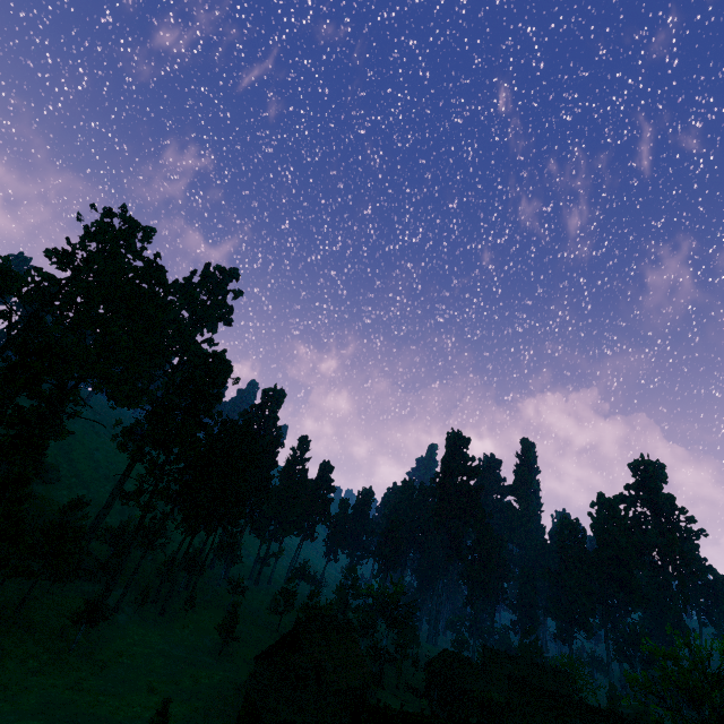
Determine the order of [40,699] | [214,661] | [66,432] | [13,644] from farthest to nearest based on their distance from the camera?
[66,432]
[214,661]
[13,644]
[40,699]

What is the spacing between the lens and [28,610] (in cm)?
3775

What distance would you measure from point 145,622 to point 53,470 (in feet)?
131

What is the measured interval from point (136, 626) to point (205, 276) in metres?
60.9

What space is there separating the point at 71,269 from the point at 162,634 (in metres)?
57.2

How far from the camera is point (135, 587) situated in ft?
196

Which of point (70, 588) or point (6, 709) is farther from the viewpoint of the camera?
point (70, 588)

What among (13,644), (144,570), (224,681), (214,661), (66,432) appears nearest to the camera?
(13,644)

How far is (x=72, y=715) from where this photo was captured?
2742 cm

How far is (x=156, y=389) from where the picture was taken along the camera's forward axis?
2741 inches

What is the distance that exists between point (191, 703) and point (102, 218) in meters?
69.9

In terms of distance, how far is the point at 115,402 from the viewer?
175 ft

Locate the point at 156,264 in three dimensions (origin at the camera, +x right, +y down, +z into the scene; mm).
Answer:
(-35857, -17089, 63219)

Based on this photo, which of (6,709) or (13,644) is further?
(13,644)

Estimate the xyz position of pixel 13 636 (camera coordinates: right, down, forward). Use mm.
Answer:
(-32356, 25434, 33562)

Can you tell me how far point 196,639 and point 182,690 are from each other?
18.1m

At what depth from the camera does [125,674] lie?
35.2 m

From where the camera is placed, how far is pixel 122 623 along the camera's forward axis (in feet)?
148

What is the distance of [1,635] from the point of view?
108 feet

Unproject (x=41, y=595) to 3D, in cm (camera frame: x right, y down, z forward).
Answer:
(-3671, 2674, 4144)

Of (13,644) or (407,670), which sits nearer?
(13,644)

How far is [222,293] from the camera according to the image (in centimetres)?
7606

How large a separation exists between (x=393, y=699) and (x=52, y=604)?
1760 inches
